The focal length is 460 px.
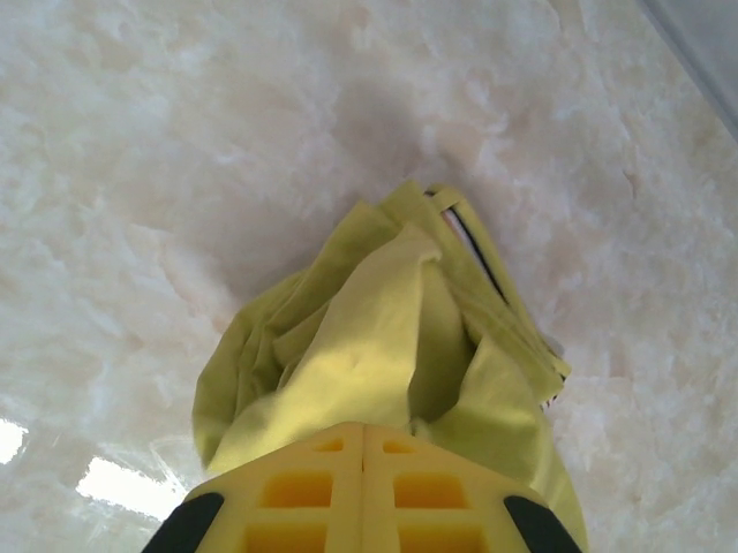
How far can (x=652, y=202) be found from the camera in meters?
0.40

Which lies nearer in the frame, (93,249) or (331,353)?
(331,353)

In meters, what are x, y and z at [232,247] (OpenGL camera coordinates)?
(-0.080, 0.021, -0.282)

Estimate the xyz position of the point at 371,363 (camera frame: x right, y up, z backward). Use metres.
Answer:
(0.004, -0.032, -0.176)

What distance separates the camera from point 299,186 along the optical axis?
29.2 centimetres

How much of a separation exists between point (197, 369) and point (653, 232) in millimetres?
401

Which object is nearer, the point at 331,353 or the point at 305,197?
the point at 331,353

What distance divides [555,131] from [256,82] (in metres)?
0.23

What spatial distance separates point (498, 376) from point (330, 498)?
17.3 centimetres

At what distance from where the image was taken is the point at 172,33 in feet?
0.84

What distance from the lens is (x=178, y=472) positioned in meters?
0.29

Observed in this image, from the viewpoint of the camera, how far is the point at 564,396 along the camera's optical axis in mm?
393

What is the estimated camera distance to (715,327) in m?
0.46

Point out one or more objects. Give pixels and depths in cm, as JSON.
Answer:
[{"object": "pants", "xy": [369, 334], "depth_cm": 18.0}]

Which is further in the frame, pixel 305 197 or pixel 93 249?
pixel 305 197

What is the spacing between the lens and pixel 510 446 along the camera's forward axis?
0.722ft

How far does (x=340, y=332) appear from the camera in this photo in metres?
0.18

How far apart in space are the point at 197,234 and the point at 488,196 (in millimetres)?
210
